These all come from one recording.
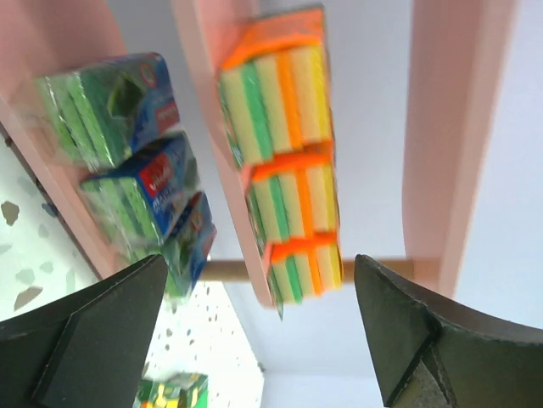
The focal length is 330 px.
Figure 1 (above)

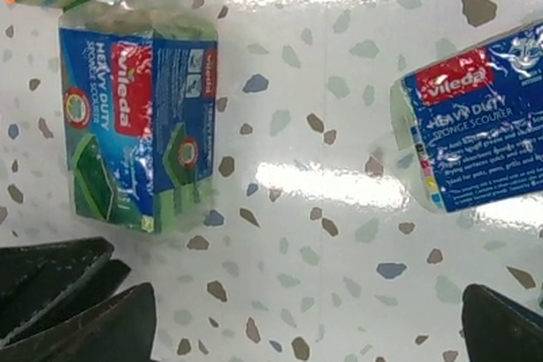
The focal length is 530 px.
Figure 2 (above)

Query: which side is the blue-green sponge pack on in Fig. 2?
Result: left
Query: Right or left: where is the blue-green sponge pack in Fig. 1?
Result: left
